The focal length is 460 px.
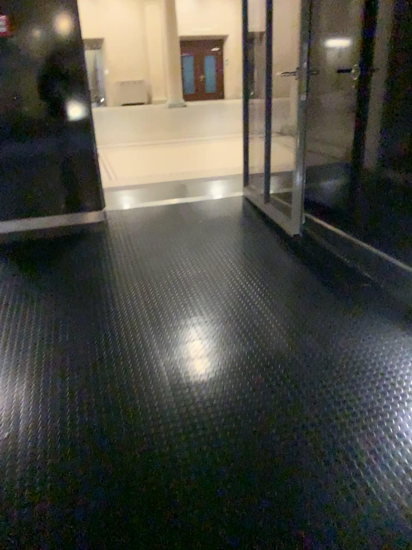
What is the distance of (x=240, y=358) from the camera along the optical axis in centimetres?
212

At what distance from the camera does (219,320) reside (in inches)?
95.1

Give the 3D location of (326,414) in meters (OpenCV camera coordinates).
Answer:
(0.47, 0.57, 1.77)

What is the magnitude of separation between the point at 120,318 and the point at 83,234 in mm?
1229

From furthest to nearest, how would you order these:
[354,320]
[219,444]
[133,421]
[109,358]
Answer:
[354,320]
[109,358]
[133,421]
[219,444]

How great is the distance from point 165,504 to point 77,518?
0.90 feet

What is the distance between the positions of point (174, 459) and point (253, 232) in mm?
2211

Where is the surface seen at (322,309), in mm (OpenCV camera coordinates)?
(637, 220, 2488)

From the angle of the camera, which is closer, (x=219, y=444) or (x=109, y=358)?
(x=219, y=444)

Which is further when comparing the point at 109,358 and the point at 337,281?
the point at 337,281

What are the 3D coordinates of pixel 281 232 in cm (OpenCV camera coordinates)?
(58, -28, 351)

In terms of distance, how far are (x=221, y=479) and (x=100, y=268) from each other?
1.74 metres

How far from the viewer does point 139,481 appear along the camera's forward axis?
1515 millimetres

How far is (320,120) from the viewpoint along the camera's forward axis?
2904mm

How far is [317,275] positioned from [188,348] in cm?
107

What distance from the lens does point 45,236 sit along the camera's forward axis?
3451mm

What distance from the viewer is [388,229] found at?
2666 mm

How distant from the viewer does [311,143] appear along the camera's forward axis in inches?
118

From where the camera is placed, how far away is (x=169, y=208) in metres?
4.35

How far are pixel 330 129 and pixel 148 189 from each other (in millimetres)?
2188

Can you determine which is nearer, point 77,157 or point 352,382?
point 352,382

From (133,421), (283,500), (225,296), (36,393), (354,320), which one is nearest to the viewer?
(283,500)

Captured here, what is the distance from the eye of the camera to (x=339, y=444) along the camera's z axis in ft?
5.39
